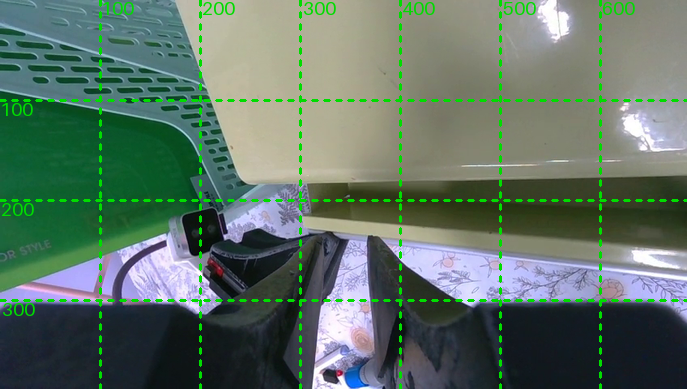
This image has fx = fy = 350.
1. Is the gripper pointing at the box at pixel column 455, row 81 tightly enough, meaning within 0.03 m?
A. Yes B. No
B.
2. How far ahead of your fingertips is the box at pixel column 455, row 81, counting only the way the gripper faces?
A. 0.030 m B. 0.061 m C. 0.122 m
B.
